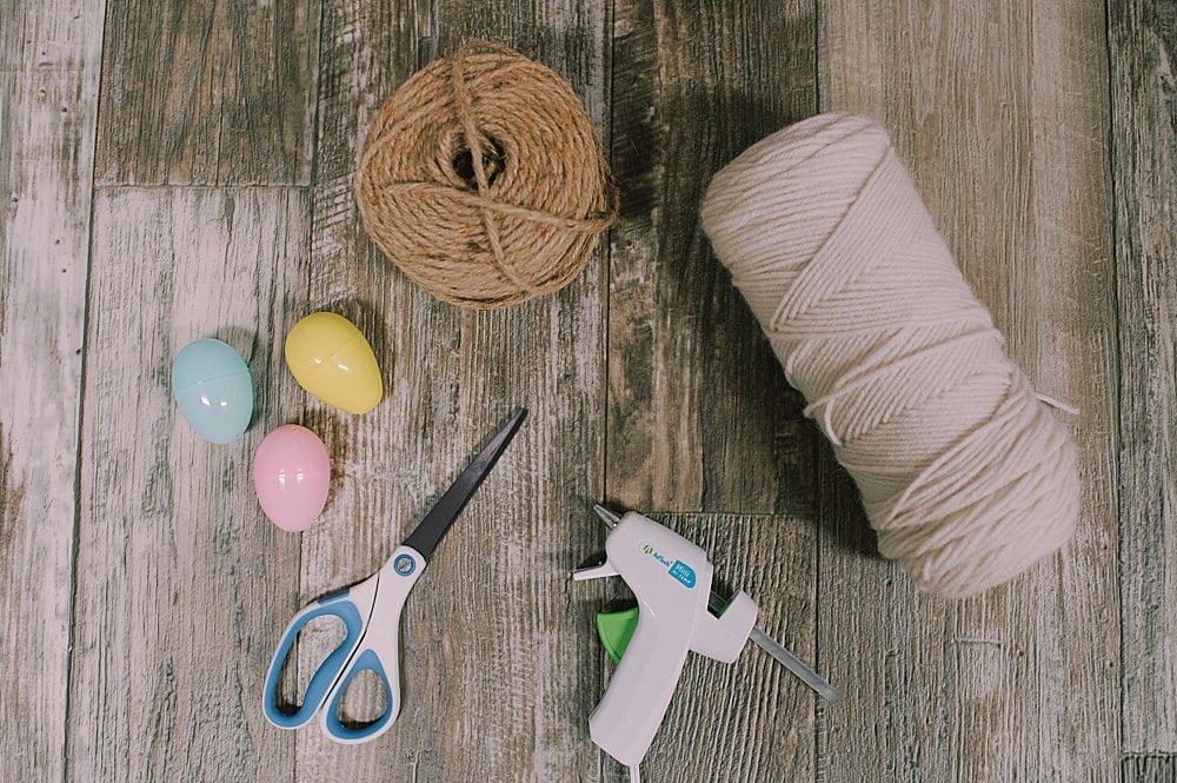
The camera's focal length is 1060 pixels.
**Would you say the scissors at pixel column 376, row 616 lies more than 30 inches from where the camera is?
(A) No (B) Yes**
(A) No

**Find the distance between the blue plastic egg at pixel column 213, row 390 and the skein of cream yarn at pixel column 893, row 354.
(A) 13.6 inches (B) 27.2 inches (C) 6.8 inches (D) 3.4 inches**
(A) 13.6 inches

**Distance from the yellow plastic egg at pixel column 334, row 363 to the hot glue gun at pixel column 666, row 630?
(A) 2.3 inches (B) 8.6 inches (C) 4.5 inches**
(B) 8.6 inches

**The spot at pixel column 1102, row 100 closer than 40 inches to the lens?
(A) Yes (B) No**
(A) Yes

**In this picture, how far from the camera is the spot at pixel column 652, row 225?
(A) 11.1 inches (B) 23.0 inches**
(B) 23.0 inches

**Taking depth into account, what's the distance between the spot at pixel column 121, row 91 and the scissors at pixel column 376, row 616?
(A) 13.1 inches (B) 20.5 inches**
(A) 13.1 inches

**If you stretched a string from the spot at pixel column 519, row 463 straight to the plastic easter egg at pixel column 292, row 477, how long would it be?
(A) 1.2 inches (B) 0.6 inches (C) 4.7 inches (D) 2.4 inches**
(C) 4.7 inches

